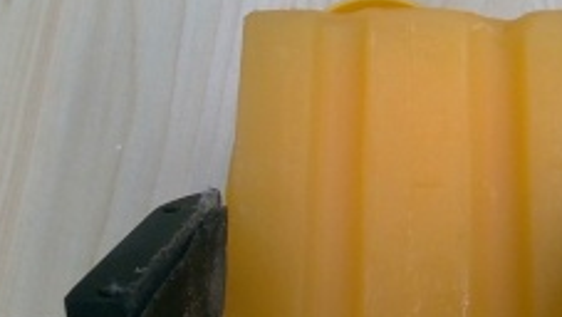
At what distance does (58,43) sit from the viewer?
8.65 inches

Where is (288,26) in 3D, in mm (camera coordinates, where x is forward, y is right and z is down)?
(110, 2, -26)

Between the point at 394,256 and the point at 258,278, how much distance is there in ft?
0.08

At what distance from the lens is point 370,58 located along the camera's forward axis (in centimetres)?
10.4

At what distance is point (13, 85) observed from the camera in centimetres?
21.9

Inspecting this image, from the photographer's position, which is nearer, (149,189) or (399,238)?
(399,238)

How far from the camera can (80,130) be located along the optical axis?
0.21m

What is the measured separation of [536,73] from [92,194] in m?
0.16

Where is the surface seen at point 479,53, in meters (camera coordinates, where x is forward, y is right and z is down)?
(0.100, 0.038, -0.020)

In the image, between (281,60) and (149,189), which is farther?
(149,189)

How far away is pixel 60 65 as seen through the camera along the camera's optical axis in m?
0.22

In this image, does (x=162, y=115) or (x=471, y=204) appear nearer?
(x=471, y=204)

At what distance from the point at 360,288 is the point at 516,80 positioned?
49 millimetres

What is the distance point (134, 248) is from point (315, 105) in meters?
0.04

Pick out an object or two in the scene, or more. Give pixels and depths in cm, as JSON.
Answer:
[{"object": "block", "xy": [419, 253], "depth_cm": 9.3}]

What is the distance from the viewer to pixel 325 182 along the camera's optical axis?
0.10 m

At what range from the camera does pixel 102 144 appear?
207 millimetres

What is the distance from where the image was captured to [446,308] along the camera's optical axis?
90 millimetres
